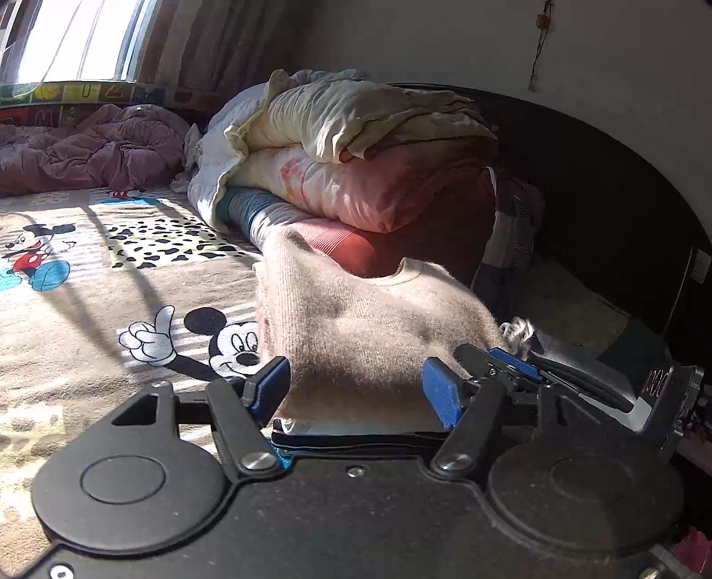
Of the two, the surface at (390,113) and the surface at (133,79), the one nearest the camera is the surface at (390,113).
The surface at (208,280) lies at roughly 51.4 centimeters from the camera.
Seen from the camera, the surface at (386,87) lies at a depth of 57.4 centimeters.
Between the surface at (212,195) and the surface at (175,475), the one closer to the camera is the surface at (175,475).
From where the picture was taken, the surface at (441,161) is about 56.5 centimeters away.
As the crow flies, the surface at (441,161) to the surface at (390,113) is 12.9 centimeters.
